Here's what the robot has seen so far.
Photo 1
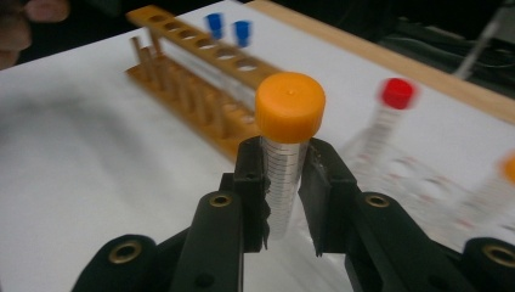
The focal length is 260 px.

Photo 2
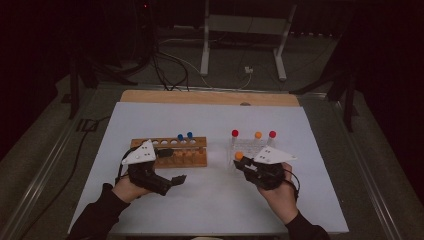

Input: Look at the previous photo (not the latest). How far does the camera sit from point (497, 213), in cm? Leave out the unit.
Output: 15.4
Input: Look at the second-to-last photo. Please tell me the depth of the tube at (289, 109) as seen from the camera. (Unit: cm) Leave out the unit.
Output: 6.1
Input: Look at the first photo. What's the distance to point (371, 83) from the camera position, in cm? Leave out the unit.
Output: 38.3
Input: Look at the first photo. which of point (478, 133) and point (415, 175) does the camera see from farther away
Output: point (478, 133)
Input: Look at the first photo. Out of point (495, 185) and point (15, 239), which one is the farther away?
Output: point (15, 239)
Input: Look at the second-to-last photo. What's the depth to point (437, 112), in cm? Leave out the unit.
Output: 34.1
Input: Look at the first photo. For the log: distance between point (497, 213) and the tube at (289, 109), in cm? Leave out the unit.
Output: 17.1
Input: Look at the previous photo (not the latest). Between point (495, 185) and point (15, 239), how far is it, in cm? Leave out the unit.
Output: 35.3
